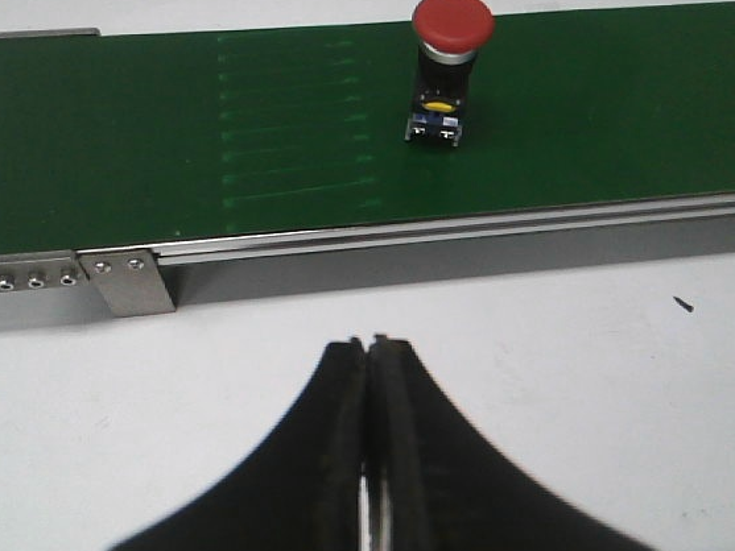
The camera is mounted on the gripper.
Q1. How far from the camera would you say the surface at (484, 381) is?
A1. 14 inches

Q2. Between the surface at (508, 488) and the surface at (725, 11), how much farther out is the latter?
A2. 13 inches

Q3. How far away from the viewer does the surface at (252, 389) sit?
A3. 14 inches

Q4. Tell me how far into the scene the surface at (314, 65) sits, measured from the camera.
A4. 15 inches

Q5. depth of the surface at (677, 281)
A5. 16 inches

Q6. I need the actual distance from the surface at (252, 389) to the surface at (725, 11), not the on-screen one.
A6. 15 inches

